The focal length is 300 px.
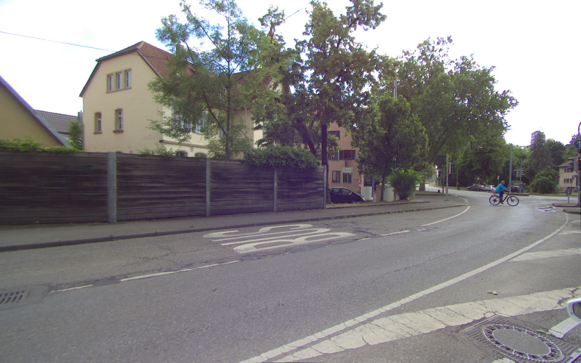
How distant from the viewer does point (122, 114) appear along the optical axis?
2343 cm

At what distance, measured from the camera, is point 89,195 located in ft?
28.7

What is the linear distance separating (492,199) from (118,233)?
81.2 ft

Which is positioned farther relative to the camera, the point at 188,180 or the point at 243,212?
the point at 243,212

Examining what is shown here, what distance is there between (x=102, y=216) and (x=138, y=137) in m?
15.5

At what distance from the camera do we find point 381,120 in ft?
65.6

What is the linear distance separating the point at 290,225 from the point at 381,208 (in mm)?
6491

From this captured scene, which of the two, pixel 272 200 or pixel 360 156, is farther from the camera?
pixel 360 156

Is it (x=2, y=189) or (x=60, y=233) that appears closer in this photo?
(x=60, y=233)

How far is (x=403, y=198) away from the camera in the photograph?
67.9 feet

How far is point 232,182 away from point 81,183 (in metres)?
4.81

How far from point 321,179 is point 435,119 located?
75.3 ft

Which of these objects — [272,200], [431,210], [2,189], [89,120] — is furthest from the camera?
[89,120]

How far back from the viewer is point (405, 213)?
13.9m

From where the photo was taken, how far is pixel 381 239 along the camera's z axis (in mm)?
8154

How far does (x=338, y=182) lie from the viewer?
44.0 meters

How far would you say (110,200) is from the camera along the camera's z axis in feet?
29.6

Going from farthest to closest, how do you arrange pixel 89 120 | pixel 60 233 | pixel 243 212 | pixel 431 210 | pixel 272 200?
pixel 89 120 → pixel 431 210 → pixel 272 200 → pixel 243 212 → pixel 60 233

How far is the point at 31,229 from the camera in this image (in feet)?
24.8

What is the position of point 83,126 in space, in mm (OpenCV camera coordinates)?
(-18220, -4815, 25980)

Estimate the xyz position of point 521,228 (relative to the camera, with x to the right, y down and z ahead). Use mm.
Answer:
(7800, 1460, 10143)

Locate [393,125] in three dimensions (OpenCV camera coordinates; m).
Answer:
(6.64, -3.69, 19.64)

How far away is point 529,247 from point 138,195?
432 inches
